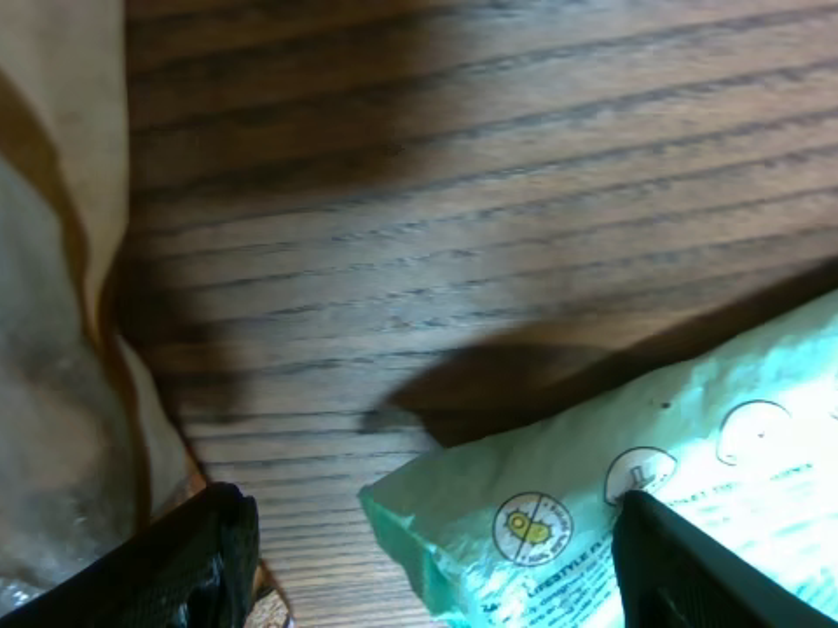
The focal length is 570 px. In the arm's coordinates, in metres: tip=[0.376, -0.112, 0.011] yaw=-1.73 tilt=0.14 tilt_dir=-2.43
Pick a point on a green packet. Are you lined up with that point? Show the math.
Green packet: pixel (803, 436)
Where the gripper would land: (425, 516)
Offset right in the image: about 0.065 m
Offset up in the image: about 0.010 m
Image right, in the arm's axes = (cos(yaw), sin(yaw)) = (cos(-1.73), sin(-1.73)) = (-0.159, -0.987)
Image up, in the arm's axes = (-sin(yaw), cos(yaw)) = (0.987, -0.159)
Move = offset right * image right + offset up * image up = 0.065 * (-0.159, -0.987) + 0.010 * (0.987, -0.159) = (0.000, -0.066) m
Target = tip + move = (0.376, -0.112) + (0.000, -0.066) = (0.376, -0.178) m
Distance to move = sqrt(0.000^2 + (-0.066)^2) = 0.066 m
Lined up (within 0.02 m)? 0.066 >= 0.02, so no
